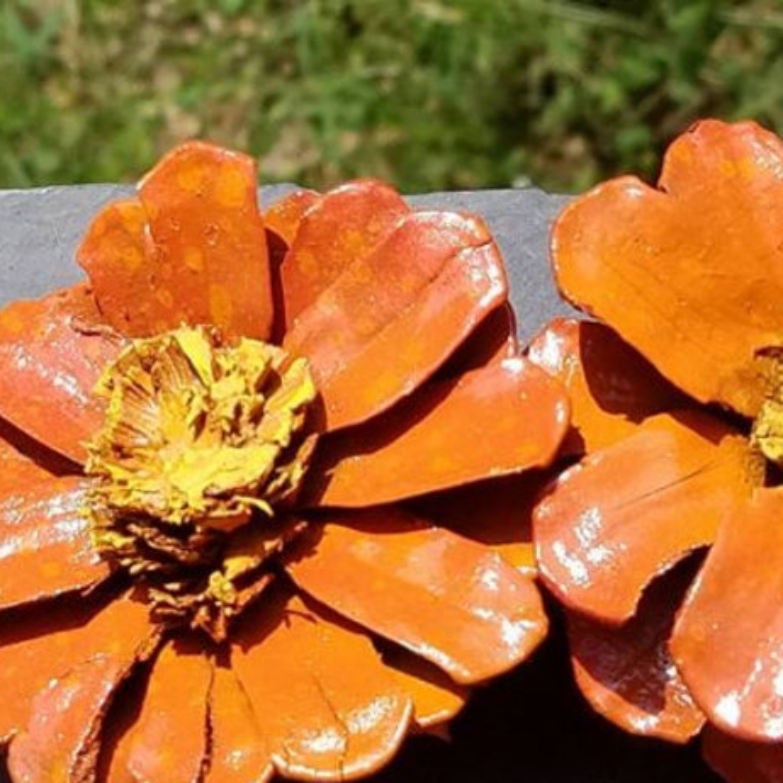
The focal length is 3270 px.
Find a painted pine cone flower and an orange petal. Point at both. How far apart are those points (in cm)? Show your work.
Painted pine cone flower: at (221, 500), depth ≈ 29.7 cm
Orange petal: at (423, 591), depth ≈ 29.6 cm
Gap in the image plane ≈ 2.0 cm
Depth gap = 29.7 − 29.6 = 0.1 cm
Straight-line distance = √(gap in the image plane² + depth gap²) = √(2.0² + 0.1²) = 2.0 cm
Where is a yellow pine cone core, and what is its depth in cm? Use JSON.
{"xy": [197, 469], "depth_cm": 29.9}
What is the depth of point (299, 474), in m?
0.301
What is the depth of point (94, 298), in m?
0.317
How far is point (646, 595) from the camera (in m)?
0.297
